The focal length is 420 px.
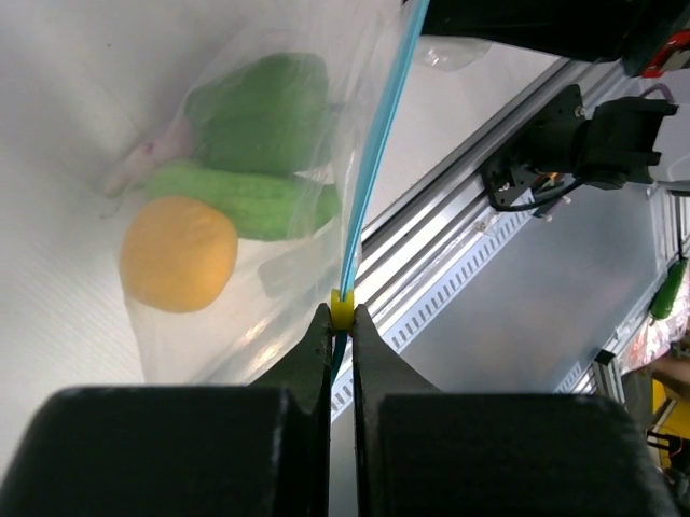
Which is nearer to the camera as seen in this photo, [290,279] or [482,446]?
[482,446]

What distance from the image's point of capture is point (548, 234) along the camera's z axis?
595mm

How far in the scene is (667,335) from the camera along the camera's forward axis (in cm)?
105.1

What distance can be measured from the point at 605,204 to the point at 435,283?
369 mm

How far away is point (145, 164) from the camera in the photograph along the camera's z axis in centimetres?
30.7

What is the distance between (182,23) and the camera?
0.297 metres

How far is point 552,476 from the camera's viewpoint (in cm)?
3.0

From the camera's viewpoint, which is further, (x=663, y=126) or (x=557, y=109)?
(x=557, y=109)

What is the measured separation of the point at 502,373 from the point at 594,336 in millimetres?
255

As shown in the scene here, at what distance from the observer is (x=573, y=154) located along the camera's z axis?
18.37 inches

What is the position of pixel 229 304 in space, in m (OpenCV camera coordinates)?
(-0.105, 0.037, 0.371)

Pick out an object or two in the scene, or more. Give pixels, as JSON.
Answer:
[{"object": "light-blue zipper", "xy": [377, 140]}]

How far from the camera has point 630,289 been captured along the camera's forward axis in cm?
78.7

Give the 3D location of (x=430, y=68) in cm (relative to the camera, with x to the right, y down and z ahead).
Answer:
(8.3, -19.5, 42.2)

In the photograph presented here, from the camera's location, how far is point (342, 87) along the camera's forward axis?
1.227 ft

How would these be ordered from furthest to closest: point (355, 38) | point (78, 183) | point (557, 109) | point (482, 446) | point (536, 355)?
1. point (536, 355)
2. point (557, 109)
3. point (355, 38)
4. point (78, 183)
5. point (482, 446)

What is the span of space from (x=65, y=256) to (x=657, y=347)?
4.040ft

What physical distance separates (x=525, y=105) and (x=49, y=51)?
1.567ft
